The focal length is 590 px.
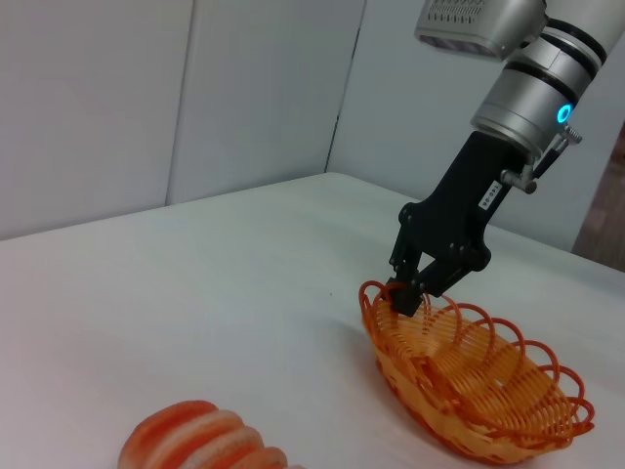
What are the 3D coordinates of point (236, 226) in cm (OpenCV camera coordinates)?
(-7.2, -1.1, 61.5)

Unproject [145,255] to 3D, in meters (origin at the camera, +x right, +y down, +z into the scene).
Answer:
(-0.134, 0.015, 0.499)

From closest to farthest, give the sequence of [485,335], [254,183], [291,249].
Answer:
1. [485,335]
2. [291,249]
3. [254,183]

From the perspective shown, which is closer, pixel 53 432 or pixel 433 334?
pixel 53 432

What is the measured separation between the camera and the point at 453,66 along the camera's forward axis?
0.820m

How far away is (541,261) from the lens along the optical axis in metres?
0.745

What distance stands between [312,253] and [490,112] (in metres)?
0.259

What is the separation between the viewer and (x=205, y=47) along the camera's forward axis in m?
0.579

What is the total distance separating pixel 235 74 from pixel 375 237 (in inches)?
9.35

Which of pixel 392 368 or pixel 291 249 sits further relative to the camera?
pixel 291 249

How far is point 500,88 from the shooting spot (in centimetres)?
38.1

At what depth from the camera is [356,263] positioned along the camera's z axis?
59.4cm

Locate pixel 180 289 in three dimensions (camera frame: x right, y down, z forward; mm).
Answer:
(-97, 40, 457)

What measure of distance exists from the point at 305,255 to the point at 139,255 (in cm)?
16.2

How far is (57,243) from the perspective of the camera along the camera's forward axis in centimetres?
48.2

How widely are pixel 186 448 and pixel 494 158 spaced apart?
9.91 inches

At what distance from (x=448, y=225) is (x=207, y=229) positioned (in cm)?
27.7

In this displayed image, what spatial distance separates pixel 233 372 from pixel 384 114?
600 millimetres

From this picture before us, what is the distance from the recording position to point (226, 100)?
2.104 feet

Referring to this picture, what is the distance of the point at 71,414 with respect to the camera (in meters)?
0.305

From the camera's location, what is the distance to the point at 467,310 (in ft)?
1.759

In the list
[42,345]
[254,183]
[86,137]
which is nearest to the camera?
[42,345]
